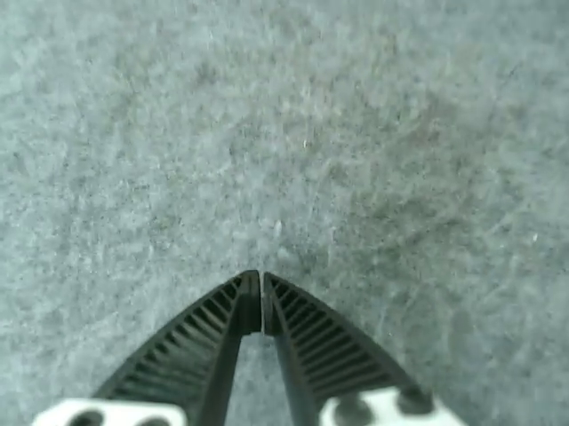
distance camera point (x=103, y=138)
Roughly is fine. 19 centimeters
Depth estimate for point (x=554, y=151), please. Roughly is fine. 18 centimeters
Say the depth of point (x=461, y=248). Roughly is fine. 17 centimeters
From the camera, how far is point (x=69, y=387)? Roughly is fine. 17 centimeters
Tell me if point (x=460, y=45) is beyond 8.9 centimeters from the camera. yes
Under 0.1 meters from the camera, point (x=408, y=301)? no
